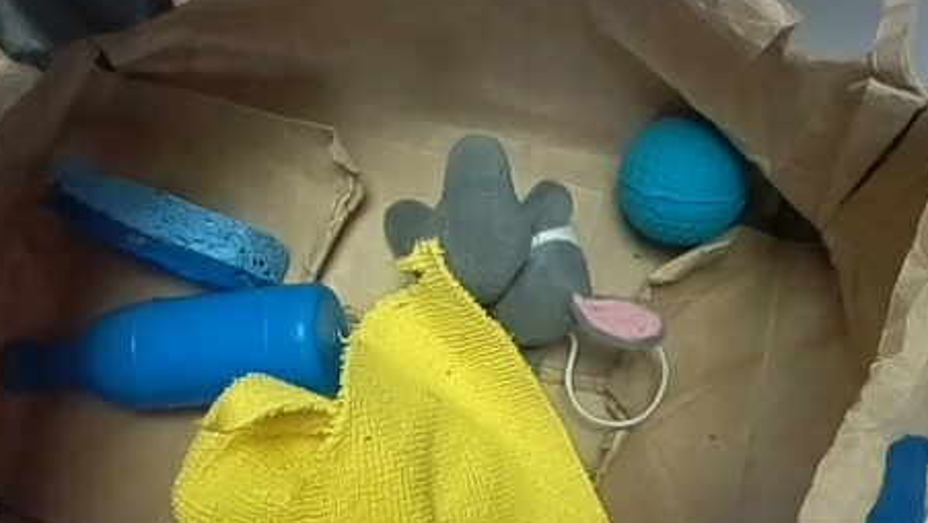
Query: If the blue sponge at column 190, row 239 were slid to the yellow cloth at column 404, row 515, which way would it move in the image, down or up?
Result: Down.
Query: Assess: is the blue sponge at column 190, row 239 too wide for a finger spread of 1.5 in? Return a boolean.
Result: False
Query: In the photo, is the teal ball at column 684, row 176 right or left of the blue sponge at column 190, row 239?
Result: Right.
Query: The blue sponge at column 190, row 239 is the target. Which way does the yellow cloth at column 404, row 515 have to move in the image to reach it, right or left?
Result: Left.
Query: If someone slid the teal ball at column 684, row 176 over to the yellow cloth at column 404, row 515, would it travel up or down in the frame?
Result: Down.
